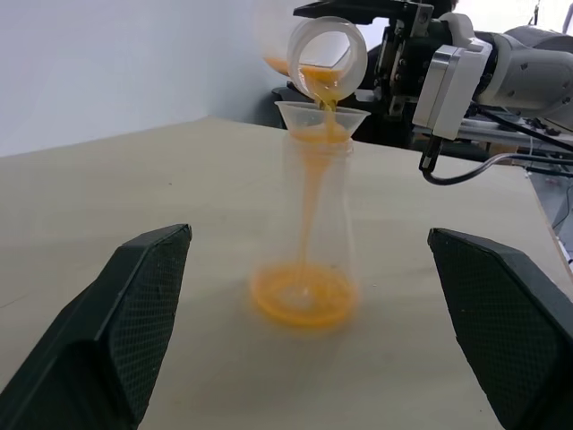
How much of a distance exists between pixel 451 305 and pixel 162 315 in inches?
2.79

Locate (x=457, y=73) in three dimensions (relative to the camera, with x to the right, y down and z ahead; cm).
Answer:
(10.5, -8.7, 21.4)

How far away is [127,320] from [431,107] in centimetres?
22.3

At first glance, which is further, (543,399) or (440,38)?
(440,38)

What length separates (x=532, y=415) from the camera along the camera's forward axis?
0.063m

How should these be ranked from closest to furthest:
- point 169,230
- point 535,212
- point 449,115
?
point 169,230 < point 449,115 < point 535,212

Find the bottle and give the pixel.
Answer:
(309,234)

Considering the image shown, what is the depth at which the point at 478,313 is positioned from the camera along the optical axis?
0.252ft

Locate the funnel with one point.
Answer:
(322, 116)

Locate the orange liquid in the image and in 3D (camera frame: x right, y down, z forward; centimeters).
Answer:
(299, 300), at (1.1, 7.1, 29.8)

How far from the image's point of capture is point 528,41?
1.018 ft

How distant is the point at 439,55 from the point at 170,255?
0.688 feet

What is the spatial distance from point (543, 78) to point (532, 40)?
0.069 m

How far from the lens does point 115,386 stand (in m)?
0.061

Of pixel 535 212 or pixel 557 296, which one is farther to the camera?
pixel 535 212

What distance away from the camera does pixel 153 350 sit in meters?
0.074

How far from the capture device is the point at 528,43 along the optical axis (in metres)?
0.307

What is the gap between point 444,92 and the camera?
220 millimetres

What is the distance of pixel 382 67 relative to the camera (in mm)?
257

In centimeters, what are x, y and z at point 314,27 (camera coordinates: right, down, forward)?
(1.7, -11.6, 21.4)
